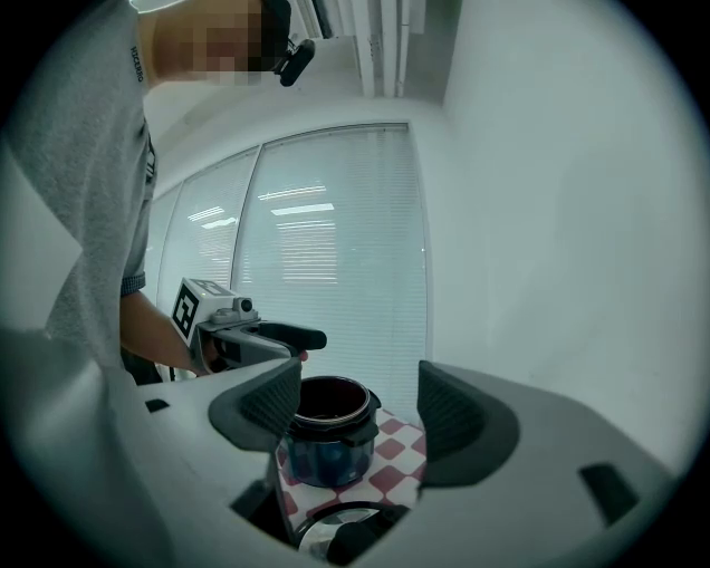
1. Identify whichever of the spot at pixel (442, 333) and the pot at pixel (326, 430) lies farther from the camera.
spot at pixel (442, 333)
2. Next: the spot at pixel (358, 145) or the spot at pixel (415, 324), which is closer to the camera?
spot at pixel (415, 324)
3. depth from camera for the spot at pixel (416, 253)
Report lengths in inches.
29.5
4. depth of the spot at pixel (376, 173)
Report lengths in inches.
32.7
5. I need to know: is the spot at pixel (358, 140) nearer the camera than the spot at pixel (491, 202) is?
no
